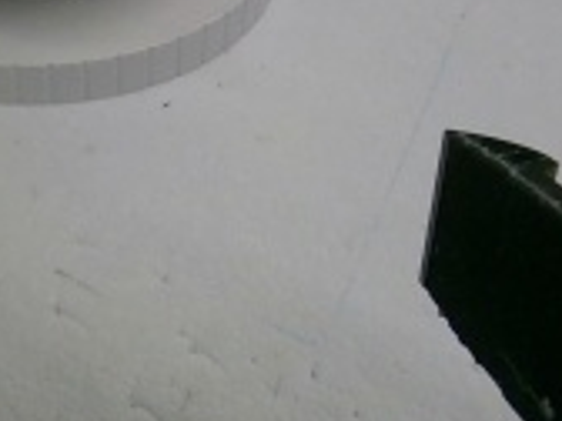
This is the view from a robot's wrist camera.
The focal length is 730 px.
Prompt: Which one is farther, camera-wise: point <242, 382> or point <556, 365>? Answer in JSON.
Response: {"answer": "point <242, 382>"}

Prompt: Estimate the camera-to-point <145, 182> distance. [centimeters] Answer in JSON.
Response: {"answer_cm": 19.6}

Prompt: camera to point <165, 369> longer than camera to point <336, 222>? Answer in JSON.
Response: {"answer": false}

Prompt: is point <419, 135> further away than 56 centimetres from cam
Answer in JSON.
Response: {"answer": false}

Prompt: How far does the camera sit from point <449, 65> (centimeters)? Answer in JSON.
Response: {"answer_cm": 24.7}

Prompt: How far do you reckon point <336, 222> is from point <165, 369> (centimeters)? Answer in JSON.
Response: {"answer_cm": 6.3}

